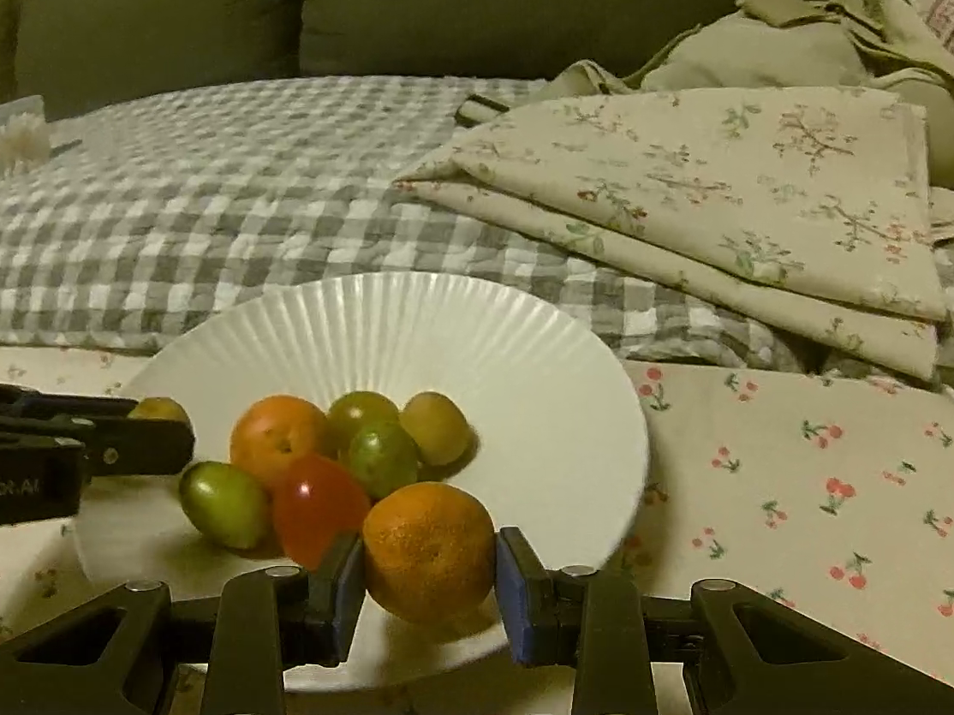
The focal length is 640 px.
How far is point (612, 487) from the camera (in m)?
0.197
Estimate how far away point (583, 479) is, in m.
0.210
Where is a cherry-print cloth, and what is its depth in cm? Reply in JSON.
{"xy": [879, 507], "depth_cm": 19.7}
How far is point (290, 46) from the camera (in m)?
0.771
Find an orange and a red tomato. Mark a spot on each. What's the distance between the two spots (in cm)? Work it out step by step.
Orange: pixel (426, 538), depth ~ 13.2 cm
Red tomato: pixel (317, 499), depth ~ 20.1 cm
Gap in the image plane ~ 3.6 cm
Depth gap = 20.1 - 13.2 = 6.9 cm
Straight-line distance = sqrt(gap in the image plane**2 + depth gap**2) = sqrt(3.6**2 + 6.9**2) = 7.8 cm
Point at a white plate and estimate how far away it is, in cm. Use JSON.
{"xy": [559, 468], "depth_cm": 22.1}
